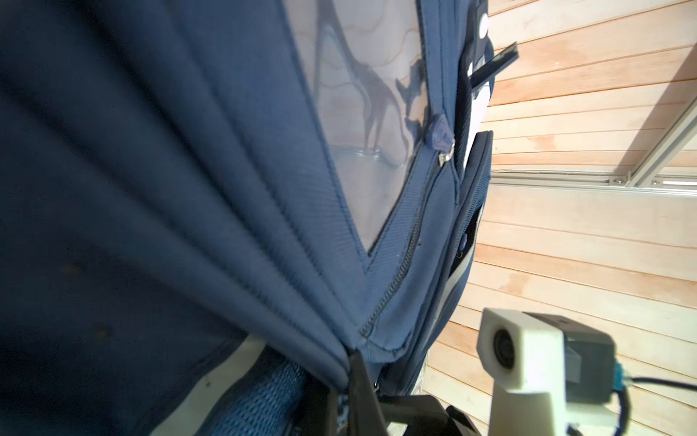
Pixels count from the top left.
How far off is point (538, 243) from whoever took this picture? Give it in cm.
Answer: Close to 70.2 cm.
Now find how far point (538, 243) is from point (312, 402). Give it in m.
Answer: 0.854 m
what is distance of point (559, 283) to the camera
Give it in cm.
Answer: 65.3 cm or so.
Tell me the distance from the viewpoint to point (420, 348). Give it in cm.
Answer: It's about 17.5 cm away.
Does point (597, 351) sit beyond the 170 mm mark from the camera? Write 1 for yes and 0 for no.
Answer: 0
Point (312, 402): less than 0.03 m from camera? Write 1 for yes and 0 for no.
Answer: 0
